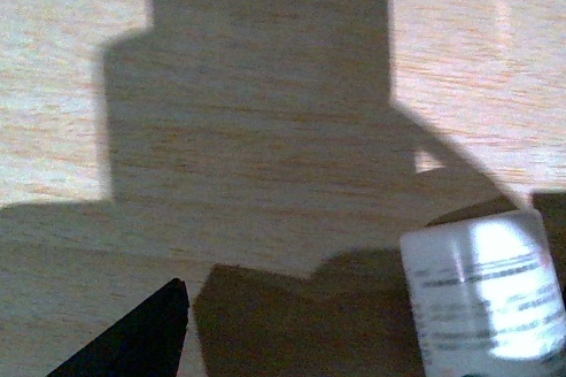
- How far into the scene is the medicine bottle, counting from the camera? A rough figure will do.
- 9 centimeters
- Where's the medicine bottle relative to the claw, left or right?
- Right
